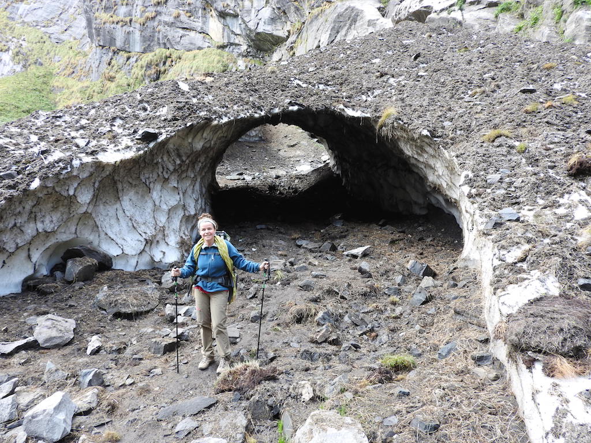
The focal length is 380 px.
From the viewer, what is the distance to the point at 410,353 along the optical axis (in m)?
4.59

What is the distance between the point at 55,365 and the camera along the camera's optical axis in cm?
459

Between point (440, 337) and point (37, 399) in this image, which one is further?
point (440, 337)

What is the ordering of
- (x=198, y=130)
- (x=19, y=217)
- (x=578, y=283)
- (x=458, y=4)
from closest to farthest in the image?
(x=578, y=283), (x=19, y=217), (x=198, y=130), (x=458, y=4)

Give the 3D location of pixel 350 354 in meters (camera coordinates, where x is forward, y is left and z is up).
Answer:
(4.80, -0.70, -1.68)

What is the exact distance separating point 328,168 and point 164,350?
45.6 feet

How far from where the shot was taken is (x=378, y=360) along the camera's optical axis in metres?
4.45

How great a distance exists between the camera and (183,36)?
110ft

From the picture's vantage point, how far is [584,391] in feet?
9.71

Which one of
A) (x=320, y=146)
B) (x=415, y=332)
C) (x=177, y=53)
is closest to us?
(x=415, y=332)

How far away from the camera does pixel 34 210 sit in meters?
6.38

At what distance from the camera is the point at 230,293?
4594mm

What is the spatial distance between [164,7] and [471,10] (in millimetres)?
27865

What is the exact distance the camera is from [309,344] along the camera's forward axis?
5137 mm

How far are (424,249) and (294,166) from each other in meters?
15.6

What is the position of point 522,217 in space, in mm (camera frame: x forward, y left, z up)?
(5488, -3283, 54)

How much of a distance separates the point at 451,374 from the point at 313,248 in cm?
602

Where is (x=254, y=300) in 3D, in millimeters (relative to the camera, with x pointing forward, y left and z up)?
(6891, 751, -1433)

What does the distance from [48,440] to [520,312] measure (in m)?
4.54

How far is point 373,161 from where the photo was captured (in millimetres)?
12695

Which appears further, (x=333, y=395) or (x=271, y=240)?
(x=271, y=240)

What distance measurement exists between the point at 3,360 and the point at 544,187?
26.1 feet

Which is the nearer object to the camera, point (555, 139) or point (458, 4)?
point (555, 139)
